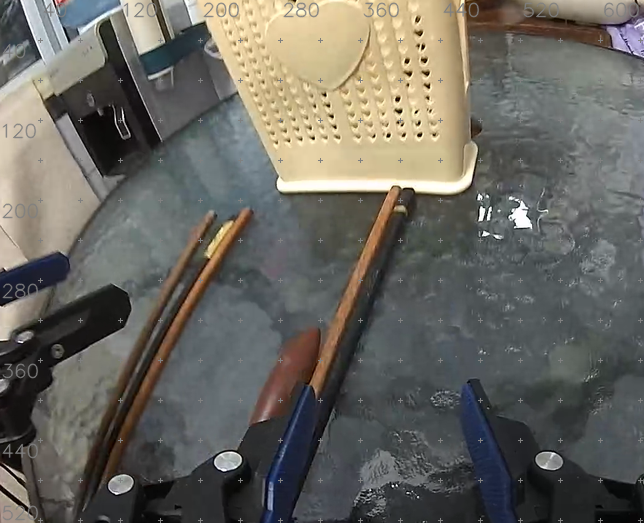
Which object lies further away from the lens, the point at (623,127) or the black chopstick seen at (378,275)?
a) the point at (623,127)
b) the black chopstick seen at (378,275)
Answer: a
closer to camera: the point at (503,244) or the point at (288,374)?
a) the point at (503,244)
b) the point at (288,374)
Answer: b
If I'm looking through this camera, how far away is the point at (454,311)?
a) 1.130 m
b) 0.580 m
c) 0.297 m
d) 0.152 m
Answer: d
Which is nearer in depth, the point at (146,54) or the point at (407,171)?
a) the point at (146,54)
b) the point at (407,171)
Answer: b
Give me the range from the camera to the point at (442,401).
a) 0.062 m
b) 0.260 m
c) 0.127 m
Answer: c
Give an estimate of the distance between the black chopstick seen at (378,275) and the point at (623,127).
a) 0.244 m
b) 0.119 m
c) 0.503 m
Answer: a
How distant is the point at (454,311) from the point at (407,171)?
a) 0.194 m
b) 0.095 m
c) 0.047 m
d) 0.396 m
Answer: b
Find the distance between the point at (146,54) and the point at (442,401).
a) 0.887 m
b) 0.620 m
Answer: a
